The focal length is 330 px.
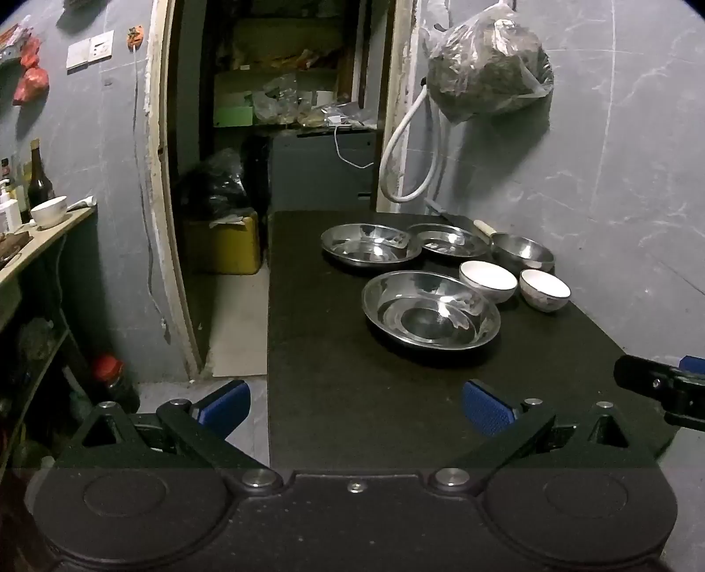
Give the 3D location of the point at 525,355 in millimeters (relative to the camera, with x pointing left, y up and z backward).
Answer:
(-201, -64, -349)

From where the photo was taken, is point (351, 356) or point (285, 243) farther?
point (285, 243)

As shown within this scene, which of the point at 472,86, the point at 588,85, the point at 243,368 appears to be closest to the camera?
the point at 588,85

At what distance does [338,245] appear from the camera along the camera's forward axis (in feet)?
1.767

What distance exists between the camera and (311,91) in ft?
5.896

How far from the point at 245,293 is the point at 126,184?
3.448 ft

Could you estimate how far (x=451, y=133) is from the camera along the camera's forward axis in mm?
817

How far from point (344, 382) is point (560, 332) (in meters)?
0.313

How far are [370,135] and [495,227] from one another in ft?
2.622

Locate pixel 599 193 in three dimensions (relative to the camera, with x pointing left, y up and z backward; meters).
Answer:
(-0.387, 0.173, -0.394)

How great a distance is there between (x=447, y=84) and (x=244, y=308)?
1.424 m

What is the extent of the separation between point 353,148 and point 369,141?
76 mm

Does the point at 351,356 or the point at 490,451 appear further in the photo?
the point at 351,356

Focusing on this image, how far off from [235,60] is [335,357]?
2.088m

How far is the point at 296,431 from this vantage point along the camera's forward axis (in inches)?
9.70

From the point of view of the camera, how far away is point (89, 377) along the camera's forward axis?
0.887m

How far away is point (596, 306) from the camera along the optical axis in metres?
0.425

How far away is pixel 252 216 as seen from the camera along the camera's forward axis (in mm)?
1736

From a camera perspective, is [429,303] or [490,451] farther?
[429,303]

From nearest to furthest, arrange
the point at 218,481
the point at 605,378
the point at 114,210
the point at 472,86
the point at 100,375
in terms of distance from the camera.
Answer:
1. the point at 218,481
2. the point at 605,378
3. the point at 472,86
4. the point at 114,210
5. the point at 100,375

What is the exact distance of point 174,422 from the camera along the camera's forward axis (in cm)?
7.6

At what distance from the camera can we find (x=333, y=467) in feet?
0.724

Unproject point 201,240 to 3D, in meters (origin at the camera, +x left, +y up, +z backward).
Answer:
(0.887, 0.354, -1.720)
